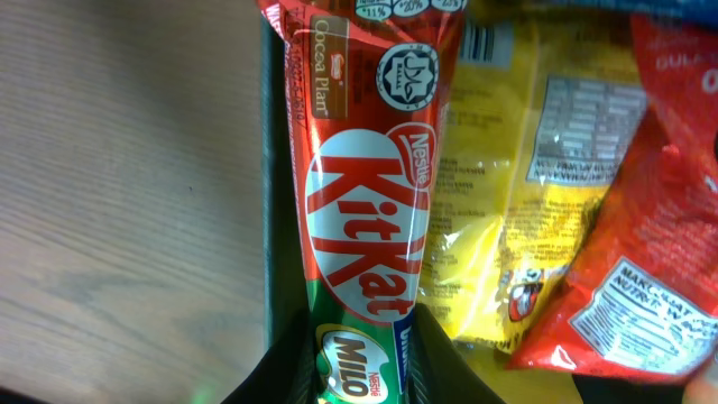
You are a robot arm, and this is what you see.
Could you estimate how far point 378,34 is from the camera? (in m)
0.064 m.

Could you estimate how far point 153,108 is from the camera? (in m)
0.174 m.

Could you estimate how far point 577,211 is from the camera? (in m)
0.119 m.

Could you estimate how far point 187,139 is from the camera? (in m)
0.178 m.

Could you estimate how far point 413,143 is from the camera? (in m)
0.070 m.

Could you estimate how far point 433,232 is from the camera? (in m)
0.115 m.

